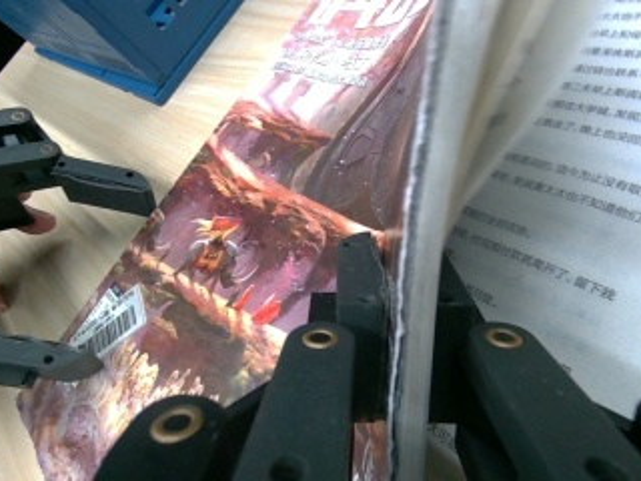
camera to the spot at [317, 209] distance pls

About 0.152 metres

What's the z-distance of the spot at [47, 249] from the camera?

About 0.246 metres

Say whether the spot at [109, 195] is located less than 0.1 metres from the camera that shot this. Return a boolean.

False

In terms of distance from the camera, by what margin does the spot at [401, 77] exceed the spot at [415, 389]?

About 0.096 metres

